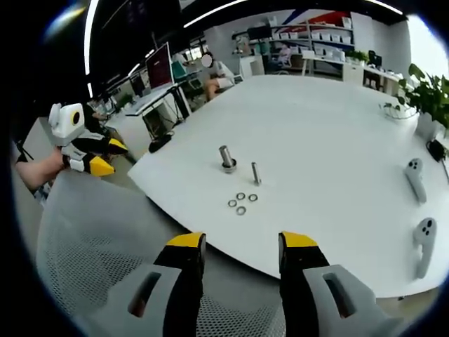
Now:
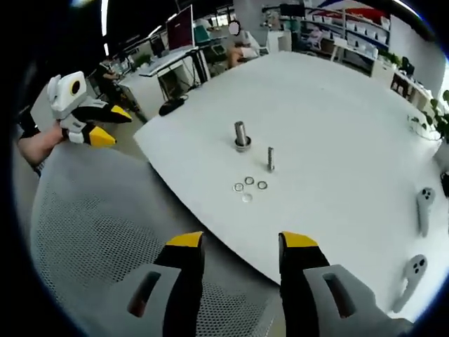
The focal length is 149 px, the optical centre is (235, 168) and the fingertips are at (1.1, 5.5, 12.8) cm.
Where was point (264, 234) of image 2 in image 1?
[262, 240]
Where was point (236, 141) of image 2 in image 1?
[223, 164]
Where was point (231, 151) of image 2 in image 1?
[220, 173]
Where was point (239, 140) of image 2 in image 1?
[226, 162]
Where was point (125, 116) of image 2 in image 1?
[122, 148]
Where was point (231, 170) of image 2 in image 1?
[221, 190]
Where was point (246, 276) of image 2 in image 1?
[252, 282]
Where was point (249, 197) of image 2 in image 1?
[243, 210]
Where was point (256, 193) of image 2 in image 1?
[248, 206]
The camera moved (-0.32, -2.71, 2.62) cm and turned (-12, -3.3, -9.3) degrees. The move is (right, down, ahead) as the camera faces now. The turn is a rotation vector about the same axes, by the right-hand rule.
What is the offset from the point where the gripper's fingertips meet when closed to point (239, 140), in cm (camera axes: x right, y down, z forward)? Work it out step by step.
Match in image 1: (226, 162)
Lens distortion: too large to triangulate
Depth ≈ 30.3 cm
Right of the camera ≈ 0.8 cm
Down from the camera ≈ -5.9 cm
From the fingertips = (right, down, depth) − fingertips = (0.8, -5.9, 30.3) − (1.1, 5.5, 12.8) = (-0.3, -11.4, 17.5) cm
Between the fingers? no
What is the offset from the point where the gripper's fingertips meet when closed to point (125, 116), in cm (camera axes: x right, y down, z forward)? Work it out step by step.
Match in image 1: (122, 148)
Lens distortion: too large to triangulate
Depth ≈ 19.6 cm
Right of the camera ≈ -19.4 cm
Down from the camera ≈ -9.1 cm
From the fingertips = (right, down, depth) − fingertips = (-19.4, -9.1, 19.6) − (1.1, 5.5, 12.8) = (-20.5, -14.6, 6.8) cm
Between the fingers? no
